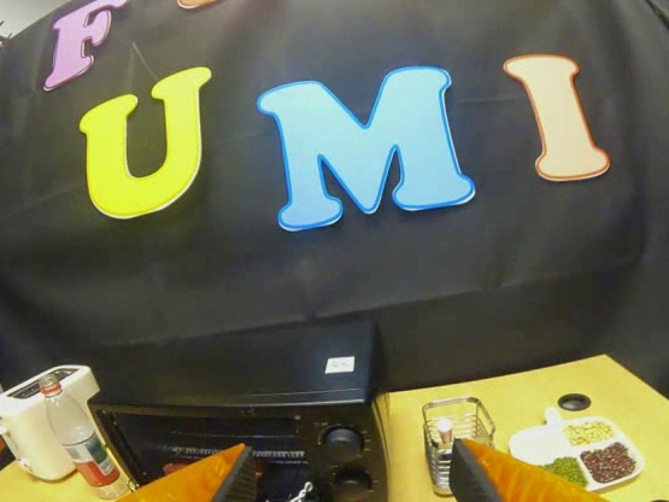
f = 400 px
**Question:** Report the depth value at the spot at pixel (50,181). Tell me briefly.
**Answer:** The depth of the spot at pixel (50,181) is 70.8 cm.

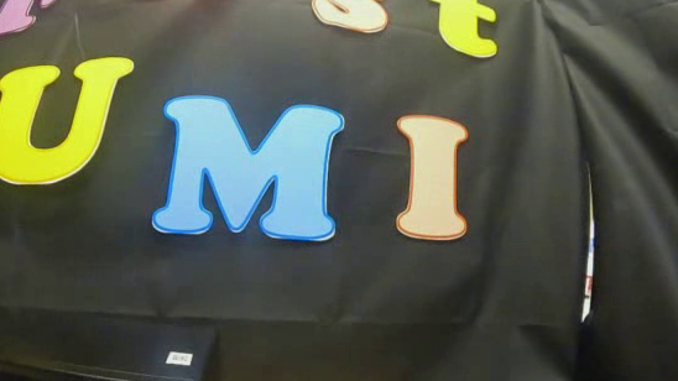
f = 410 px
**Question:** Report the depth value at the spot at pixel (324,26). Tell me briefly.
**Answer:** The depth of the spot at pixel (324,26) is 82.4 cm.

